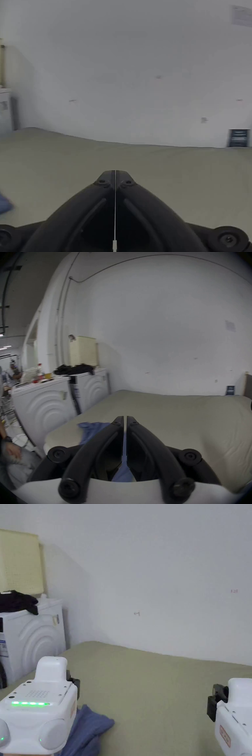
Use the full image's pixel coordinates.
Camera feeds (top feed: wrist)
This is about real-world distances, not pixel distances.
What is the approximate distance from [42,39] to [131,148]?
1136mm

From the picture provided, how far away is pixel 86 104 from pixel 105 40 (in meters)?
0.500

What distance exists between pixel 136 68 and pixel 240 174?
0.905 m

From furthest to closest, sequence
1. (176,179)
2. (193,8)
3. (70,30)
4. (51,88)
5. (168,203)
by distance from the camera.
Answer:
(51,88) > (70,30) > (193,8) > (176,179) > (168,203)

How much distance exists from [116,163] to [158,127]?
45.3 cm

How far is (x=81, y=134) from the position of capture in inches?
50.28

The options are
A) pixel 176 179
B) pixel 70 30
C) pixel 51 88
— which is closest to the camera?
pixel 176 179

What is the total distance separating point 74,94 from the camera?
120.3 centimetres

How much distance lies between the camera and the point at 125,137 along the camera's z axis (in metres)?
1.214

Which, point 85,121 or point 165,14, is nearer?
point 165,14

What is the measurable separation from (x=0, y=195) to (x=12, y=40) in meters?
1.430

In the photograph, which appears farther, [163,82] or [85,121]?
[85,121]

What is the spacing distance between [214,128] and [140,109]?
562 mm

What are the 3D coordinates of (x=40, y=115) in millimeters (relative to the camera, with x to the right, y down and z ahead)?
(-752, -71, 1316)

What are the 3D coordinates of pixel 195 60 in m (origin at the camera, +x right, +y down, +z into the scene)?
(0.481, -0.426, 0.994)

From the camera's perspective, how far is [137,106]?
44.90 inches

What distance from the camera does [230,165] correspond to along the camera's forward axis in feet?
2.594

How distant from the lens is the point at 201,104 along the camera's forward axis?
1064 millimetres

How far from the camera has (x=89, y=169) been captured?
2.532 feet

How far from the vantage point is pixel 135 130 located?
46.82 inches

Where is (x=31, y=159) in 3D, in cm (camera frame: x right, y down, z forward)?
(-50.3, 19.6, 78.6)

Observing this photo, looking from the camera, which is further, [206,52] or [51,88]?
[51,88]

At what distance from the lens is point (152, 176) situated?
29.02 inches
